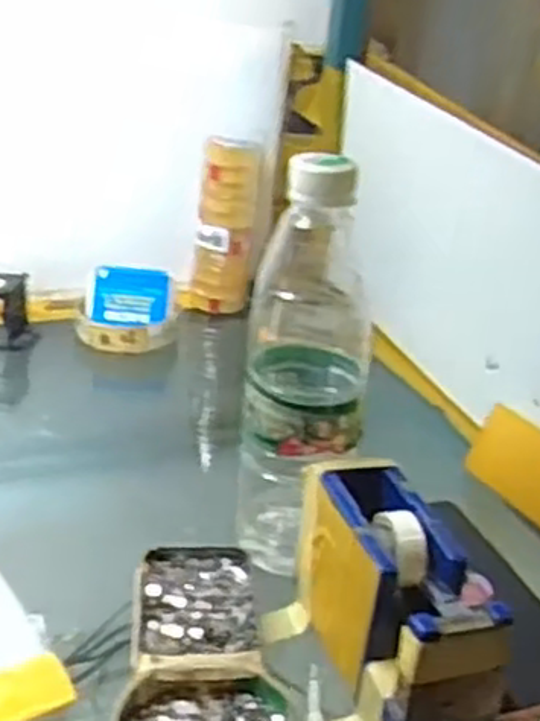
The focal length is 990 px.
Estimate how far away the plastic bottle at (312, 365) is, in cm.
51.8
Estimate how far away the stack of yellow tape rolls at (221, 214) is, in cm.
83.1
